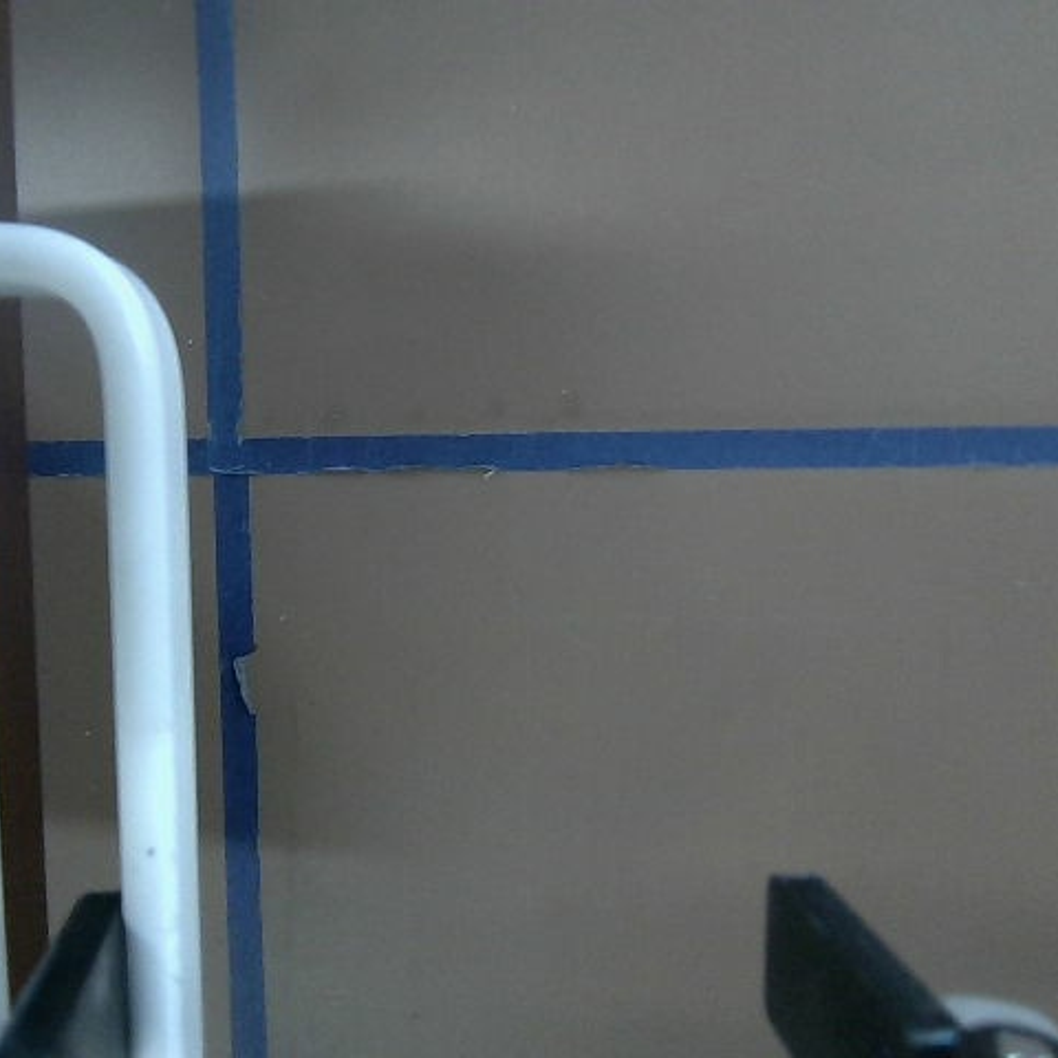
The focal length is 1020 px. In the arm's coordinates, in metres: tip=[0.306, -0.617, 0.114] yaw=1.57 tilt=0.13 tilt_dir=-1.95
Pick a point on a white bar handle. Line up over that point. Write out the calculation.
White bar handle: pixel (155, 664)
Going straight down, the gripper lands at: (472, 729)
Error right in the picture ≈ -0.039 m
Error up in the picture ≈ 0.041 m
Picture right, in the arm's axes = (cos(yaw), sin(yaw)) = (cos(1.57), sin(1.57)) = (0.001, 1.000)
Picture up, in the arm's axes = (-sin(yaw), cos(yaw)) = (-1.000, 0.001)
Move = error right × picture right + error up × picture up = -0.039 × (0.001, 1.000) + 0.041 × (-1.000, 0.001) = (-0.041, -0.039) m
Goal = tip + move = (0.306, -0.617) + (-0.041, -0.039) = (0.265, -0.656) m
Length of the move = √((-0.041)² + (-0.039)²) = 0.057 m
Lined up before the move (within 0.02 m)? 0.057 ≥ 0.02, so no
